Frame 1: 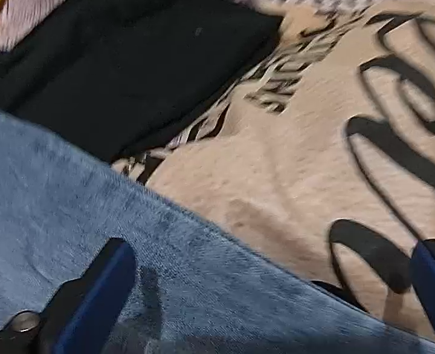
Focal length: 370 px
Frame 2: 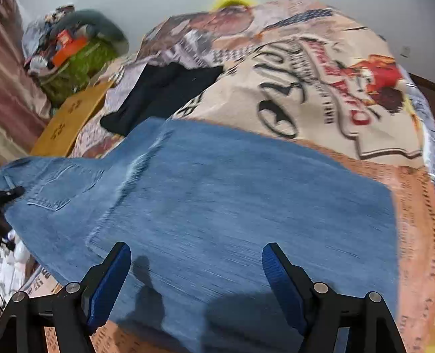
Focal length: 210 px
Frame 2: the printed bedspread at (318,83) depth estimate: 10.6 in
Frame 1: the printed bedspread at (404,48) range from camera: 7.8 in
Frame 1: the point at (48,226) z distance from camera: 6.5 in
